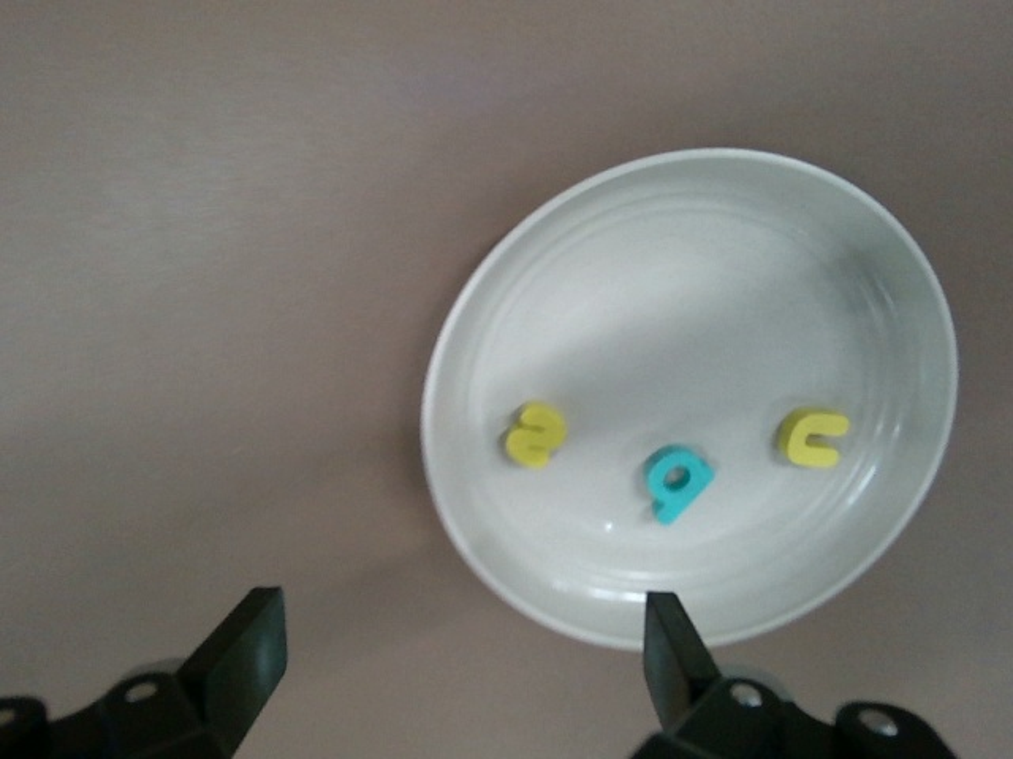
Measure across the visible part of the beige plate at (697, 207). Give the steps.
Actual size ≈ 19.5 cm
Opposite edges: (421, 413), (957, 384)
Size in the image = √((957 − 421)² + (413 − 384)²) = 537 px
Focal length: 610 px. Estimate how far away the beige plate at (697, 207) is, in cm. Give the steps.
Depth = focal length × actual size ÷ size in the image = 610 × 19.5 ÷ 537 = 22.2 cm
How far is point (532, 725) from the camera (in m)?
0.301
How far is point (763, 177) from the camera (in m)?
0.203
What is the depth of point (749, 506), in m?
0.260
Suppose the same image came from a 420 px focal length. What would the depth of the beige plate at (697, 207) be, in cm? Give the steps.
Depth = focal length × actual size ÷ size in the image = 420 × 19.5 ÷ 537 = 15.3 cm
